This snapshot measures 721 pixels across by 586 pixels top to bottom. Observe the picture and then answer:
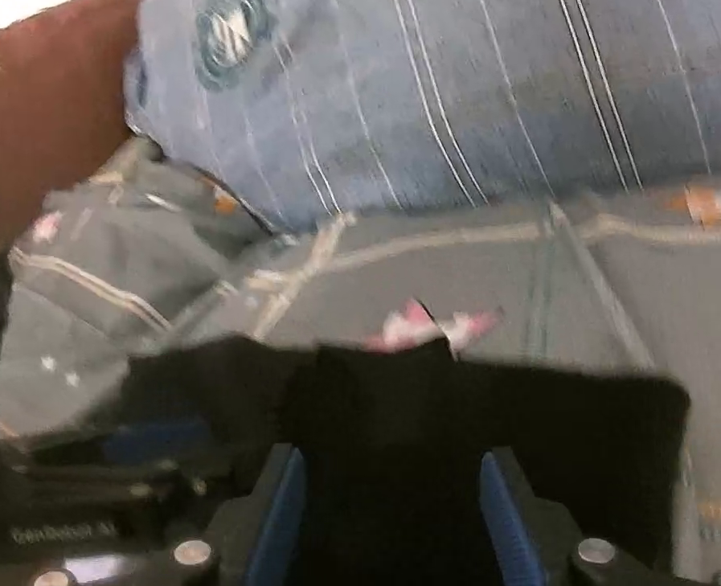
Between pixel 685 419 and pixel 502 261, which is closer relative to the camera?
pixel 685 419

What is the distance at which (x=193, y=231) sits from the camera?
0.573 metres

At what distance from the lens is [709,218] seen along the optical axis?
0.938 feet

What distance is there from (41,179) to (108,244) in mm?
257

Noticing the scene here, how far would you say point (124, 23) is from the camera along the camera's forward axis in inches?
30.33

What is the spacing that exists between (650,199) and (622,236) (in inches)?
3.42

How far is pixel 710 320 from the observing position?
8.15 inches

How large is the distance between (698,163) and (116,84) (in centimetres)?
87.4

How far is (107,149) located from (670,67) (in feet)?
2.642

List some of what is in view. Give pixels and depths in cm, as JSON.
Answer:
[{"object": "pants", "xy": [601, 436], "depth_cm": 15.4}]

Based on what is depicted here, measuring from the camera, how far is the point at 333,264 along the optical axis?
1.492 feet

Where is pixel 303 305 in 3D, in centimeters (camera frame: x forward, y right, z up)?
(40.8, -4.7, -1.0)

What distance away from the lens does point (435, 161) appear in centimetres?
47.7

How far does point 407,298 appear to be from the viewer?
1.135ft

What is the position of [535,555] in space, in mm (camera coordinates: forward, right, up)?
(73, 30, -45)

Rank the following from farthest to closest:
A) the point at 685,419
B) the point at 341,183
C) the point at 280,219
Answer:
the point at 280,219, the point at 341,183, the point at 685,419

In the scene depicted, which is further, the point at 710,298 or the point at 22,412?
the point at 22,412

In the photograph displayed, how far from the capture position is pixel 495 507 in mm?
99
